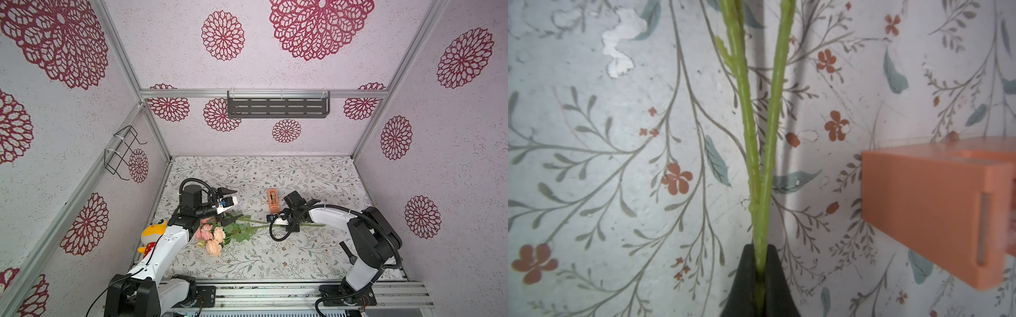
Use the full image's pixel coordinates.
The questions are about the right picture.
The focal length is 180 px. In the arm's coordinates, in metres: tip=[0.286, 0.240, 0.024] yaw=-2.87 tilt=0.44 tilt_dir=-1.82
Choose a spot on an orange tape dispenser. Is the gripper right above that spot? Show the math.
Orange tape dispenser: at (936, 208)
Going straight down, the gripper lands at: (756, 243)
Gap right in the picture ≈ 0.067 m
Gap up in the picture ≈ 0.032 m
Picture right, in the arm's axes = (cos(yaw), sin(yaw)) = (cos(-2.87), sin(-2.87)) = (-0.963, -0.268)
Picture up, in the arm's axes = (-sin(yaw), cos(yaw)) = (0.268, -0.963)
Move = gap right * picture right + gap up * picture up = 0.067 * (-0.963, -0.268) + 0.032 * (0.268, -0.963) = (-0.056, -0.049) m
Goal = tip + move = (0.286, 0.240) + (-0.056, -0.049) = (0.230, 0.191) m
Distance to move = sqrt((-0.056)^2 + (-0.049)^2) = 0.074 m
Lined up (within 0.02 m)? 0.074 >= 0.02, so no
